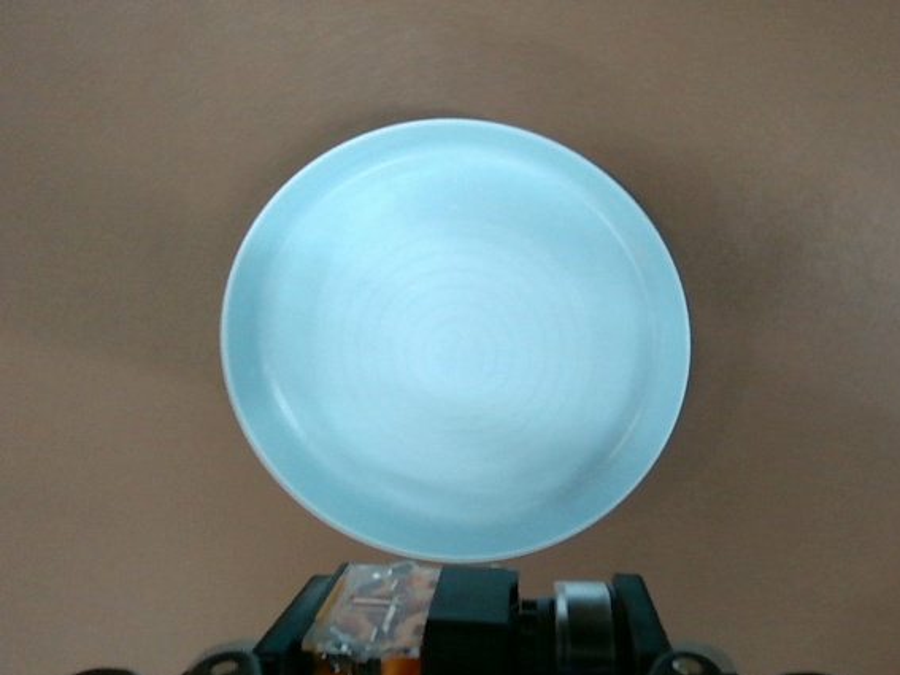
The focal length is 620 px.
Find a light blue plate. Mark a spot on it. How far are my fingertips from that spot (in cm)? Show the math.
Where the fingertips would meet: pixel (474, 620), depth ~ 16.4 cm
Light blue plate: pixel (456, 340), depth ~ 25.3 cm
Forward = object depth - fingertip depth = 25.3 - 16.4 = 8.9 cm
Right of the fingertips ~ -1.3 cm
Down from the fingertips ~ -8.2 cm
Distance = sqrt(forward**2 + right**2 + down**2) = sqrt(8.9**2 + (-1.3)**2 + (-8.2)**2) = 12.2 cm
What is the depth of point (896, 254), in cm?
25.0
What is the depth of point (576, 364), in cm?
25.8
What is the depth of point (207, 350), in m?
0.262
